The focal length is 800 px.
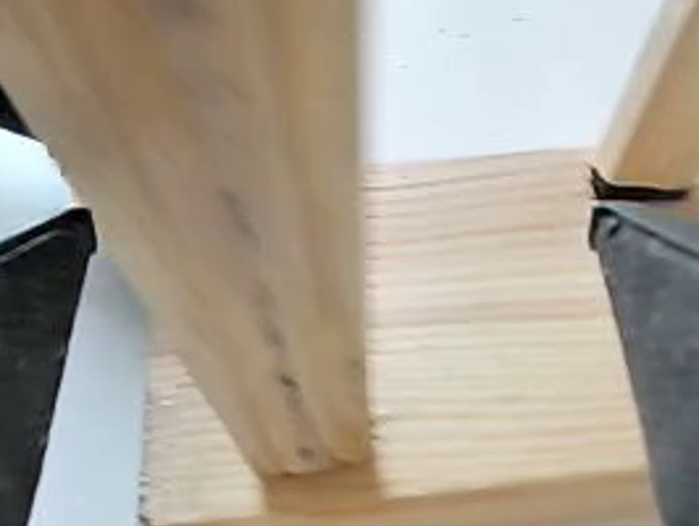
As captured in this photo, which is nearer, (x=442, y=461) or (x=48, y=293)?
(x=48, y=293)

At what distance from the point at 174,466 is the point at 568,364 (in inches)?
4.92

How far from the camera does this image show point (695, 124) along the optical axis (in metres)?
0.270

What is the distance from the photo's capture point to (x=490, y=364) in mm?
259

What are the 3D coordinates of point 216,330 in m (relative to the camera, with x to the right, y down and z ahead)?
(-0.025, 0.013, 0.155)

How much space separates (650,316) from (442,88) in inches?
11.48

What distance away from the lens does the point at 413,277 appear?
28.0 cm

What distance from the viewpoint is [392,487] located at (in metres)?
0.234

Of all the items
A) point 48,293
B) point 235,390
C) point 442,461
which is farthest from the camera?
point 442,461

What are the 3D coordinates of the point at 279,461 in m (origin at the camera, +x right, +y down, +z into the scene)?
(-0.019, 0.053, 0.224)

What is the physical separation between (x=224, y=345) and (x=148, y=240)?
0.041m

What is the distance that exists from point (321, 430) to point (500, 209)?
0.129m

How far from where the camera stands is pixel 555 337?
0.868 feet

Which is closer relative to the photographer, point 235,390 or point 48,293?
point 48,293

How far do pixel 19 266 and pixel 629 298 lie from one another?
0.068 metres

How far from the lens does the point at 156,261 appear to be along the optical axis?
0.436 ft

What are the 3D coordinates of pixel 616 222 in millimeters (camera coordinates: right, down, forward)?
(33, -5, 97)

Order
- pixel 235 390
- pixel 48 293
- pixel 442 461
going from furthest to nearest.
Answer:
pixel 442 461
pixel 235 390
pixel 48 293

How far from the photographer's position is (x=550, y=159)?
0.315m

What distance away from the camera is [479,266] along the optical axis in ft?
0.928

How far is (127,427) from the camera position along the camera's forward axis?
0.266 m

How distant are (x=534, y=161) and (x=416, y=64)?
0.305 ft
